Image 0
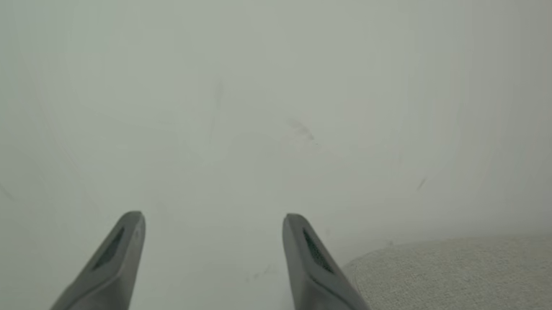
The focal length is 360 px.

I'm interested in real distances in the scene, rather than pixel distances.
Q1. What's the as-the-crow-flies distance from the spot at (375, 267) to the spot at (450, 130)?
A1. 23 cm.

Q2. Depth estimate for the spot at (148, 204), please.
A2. 47 cm.

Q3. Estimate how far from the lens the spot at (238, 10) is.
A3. 42 cm.

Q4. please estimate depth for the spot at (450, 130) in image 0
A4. 49 cm.

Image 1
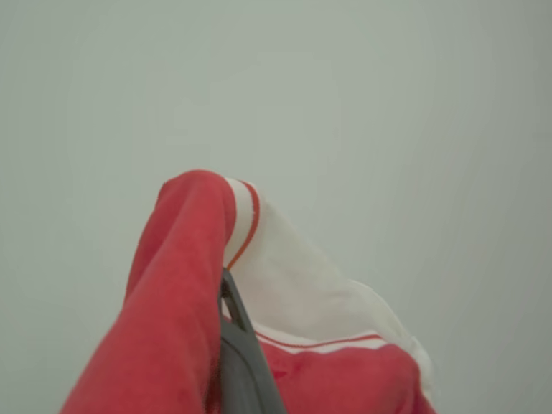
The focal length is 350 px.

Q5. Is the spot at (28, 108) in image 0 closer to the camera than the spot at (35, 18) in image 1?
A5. Yes.

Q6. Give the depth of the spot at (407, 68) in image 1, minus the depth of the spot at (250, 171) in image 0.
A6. 11 cm.

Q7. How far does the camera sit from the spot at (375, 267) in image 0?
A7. 36 cm.

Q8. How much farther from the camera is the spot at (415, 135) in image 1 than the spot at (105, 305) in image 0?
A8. 51 cm.

